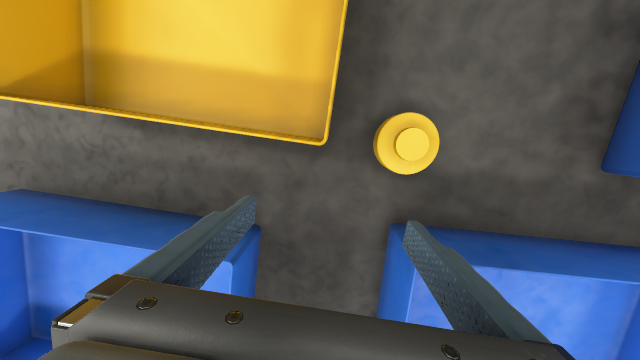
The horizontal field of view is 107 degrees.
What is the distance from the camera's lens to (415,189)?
1.419 ft

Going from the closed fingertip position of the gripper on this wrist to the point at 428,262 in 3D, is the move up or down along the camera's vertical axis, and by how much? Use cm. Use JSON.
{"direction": "down", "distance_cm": 1.8}

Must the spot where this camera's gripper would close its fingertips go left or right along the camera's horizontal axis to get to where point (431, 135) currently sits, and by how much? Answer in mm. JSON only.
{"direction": "right", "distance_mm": 168}

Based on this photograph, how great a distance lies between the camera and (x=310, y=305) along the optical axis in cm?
48.5

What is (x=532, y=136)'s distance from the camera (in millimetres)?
407

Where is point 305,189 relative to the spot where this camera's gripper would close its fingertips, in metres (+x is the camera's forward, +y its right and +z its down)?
(0.236, -0.035, -0.018)

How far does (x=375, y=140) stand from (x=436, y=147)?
0.10 meters

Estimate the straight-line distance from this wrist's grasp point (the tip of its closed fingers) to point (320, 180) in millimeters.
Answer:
235

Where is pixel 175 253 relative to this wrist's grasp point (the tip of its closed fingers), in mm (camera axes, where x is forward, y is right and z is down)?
(-99, -73, -3)

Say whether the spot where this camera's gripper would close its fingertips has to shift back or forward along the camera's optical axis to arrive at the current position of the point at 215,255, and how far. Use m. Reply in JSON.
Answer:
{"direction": "back", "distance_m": 0.071}

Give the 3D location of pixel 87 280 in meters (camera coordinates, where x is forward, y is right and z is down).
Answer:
(0.492, -0.480, 0.208)

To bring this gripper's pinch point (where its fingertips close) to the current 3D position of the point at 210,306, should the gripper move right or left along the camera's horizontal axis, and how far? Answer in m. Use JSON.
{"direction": "left", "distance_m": 0.039}

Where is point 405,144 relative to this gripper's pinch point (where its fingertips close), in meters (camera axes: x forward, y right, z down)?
(0.160, 0.123, -0.090)

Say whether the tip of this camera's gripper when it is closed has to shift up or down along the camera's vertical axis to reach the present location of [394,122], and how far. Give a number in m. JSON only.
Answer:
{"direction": "up", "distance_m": 0.127}

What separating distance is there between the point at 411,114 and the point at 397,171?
0.303ft

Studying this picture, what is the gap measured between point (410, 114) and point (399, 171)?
92 millimetres

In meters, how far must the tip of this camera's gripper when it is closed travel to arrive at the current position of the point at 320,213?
0.24

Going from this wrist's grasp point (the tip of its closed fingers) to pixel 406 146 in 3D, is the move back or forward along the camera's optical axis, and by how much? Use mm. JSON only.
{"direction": "forward", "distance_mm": 161}

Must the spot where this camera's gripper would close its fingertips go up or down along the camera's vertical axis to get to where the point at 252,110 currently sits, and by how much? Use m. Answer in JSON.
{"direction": "up", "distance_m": 0.157}

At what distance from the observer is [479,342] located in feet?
0.22
